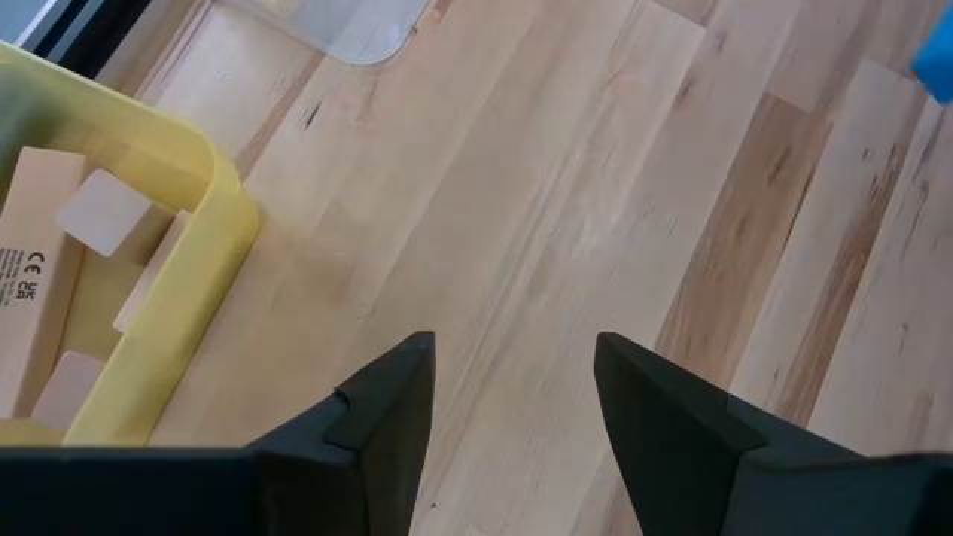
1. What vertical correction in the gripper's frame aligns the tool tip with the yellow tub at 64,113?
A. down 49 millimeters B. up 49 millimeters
B. up 49 millimeters
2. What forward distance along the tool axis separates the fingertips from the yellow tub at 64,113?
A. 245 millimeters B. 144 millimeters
B. 144 millimeters
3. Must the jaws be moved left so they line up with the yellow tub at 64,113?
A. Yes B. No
A. Yes
